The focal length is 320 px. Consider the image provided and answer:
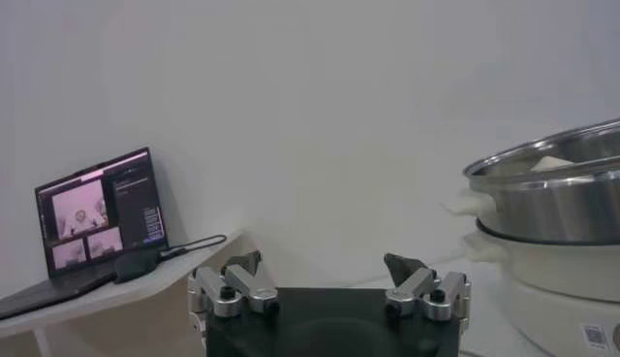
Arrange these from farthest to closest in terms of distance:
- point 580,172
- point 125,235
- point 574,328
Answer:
point 125,235 → point 574,328 → point 580,172

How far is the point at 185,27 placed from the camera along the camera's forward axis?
2.515 feet

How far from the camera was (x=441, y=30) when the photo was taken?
2.152 ft

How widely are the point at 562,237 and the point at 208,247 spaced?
0.558 meters

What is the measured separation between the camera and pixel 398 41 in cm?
67.4

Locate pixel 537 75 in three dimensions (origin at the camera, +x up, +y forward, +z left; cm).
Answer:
(20.8, 62.8, -44.9)

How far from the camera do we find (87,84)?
2.724ft

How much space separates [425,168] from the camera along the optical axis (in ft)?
2.247

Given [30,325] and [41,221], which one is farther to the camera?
[41,221]

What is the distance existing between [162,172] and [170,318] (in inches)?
15.13

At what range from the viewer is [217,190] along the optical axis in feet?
2.563

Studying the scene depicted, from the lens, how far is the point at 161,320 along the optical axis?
83.8 cm

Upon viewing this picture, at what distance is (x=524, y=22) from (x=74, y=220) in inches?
44.93

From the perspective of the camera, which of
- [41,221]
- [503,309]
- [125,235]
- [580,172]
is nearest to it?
[580,172]

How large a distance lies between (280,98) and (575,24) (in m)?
0.605

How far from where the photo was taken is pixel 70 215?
82.8cm

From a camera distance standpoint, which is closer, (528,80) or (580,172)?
(580,172)

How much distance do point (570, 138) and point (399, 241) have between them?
36.2cm

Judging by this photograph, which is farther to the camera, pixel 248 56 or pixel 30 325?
pixel 248 56

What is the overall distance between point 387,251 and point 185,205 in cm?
50.6

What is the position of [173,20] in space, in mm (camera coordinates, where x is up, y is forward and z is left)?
(387, 771, 336)

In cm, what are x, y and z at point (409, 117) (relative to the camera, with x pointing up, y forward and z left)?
(13.3, 68.2, -20.9)

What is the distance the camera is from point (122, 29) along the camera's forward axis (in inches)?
31.49
